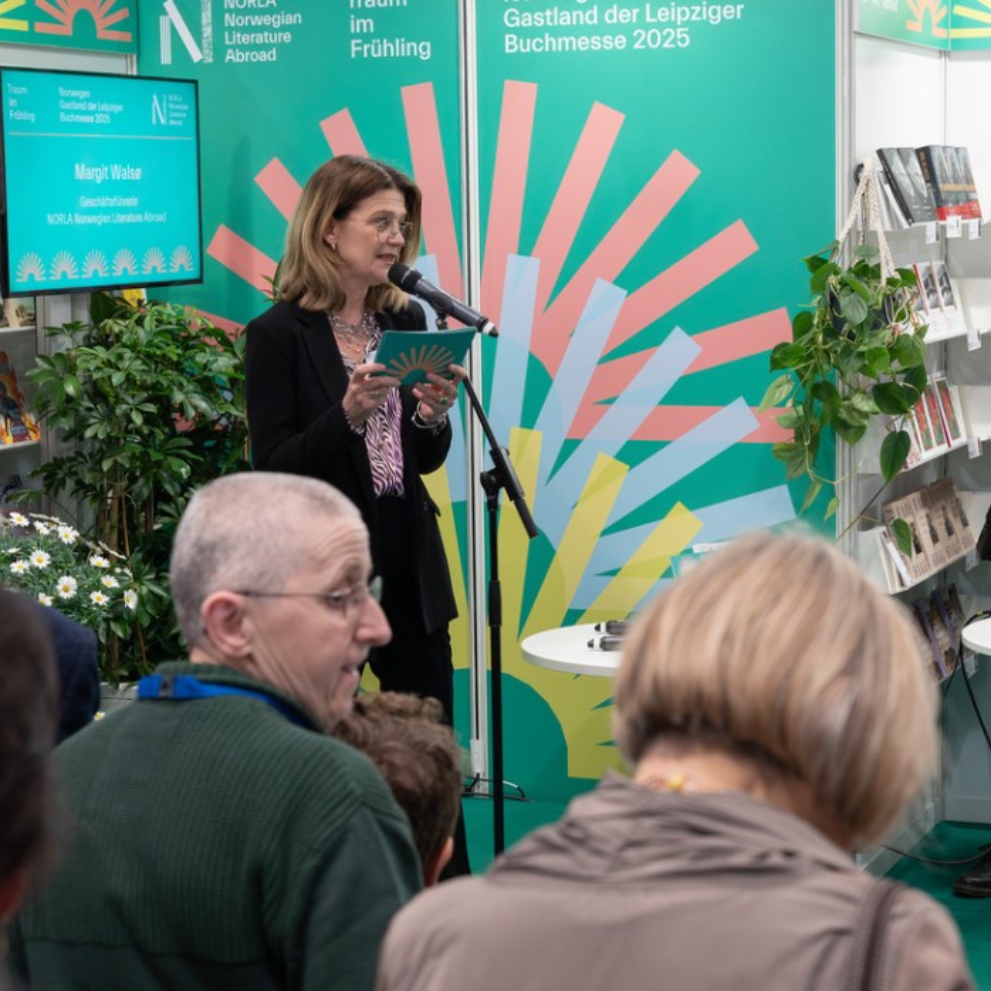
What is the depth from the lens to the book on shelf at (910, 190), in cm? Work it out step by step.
Edge pixels: (894, 147), (920, 223)
True span parallel to the image plane ≈ 22.3 cm
Apparent span = √((920 - 894)² + (223 - 147)²) = 80 px
Focal length ≈ 1880 px
Distance from the camera = focal length · true span / apparent span = 1880 · 22.3 / 80 = 524.0 cm
